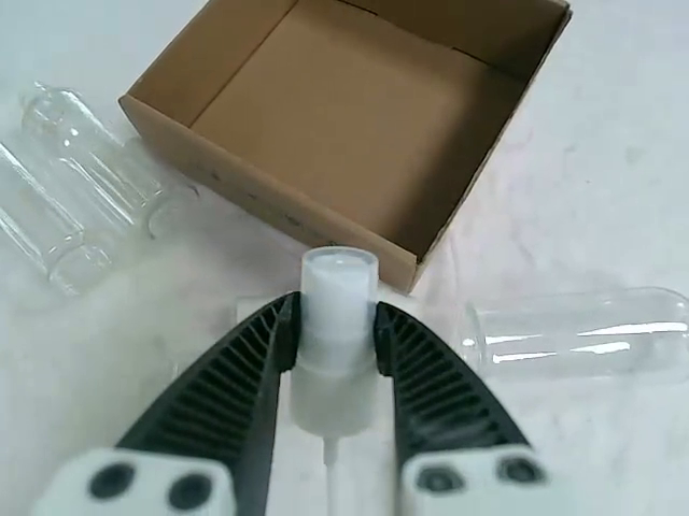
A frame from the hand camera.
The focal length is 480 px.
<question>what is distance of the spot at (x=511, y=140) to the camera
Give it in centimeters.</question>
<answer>Approximately 29.2 centimeters.</answer>
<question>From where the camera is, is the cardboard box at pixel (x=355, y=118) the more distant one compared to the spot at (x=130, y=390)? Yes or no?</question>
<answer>Yes.</answer>
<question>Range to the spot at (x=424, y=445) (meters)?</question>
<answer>Approximately 0.085 meters.</answer>
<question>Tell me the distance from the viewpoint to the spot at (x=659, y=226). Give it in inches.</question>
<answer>Approximately 10.6 inches.</answer>
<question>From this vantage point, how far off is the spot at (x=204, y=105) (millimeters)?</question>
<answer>Approximately 296 millimeters.</answer>
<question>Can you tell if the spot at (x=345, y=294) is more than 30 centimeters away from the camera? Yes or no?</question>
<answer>No.</answer>
